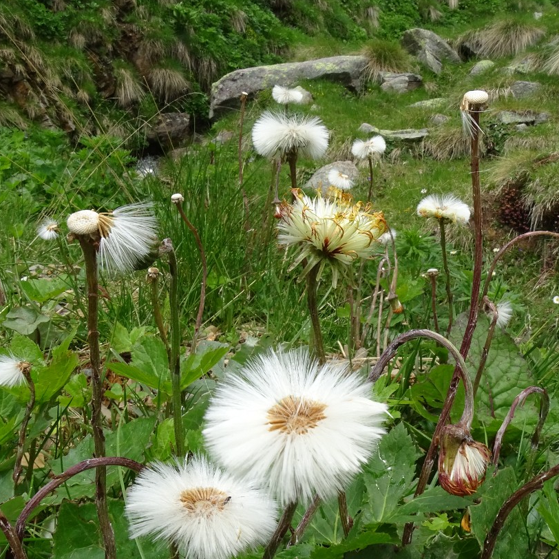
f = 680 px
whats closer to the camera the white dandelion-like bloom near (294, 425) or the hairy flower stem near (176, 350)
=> the white dandelion-like bloom
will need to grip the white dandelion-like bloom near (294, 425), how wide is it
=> 1.6 inches
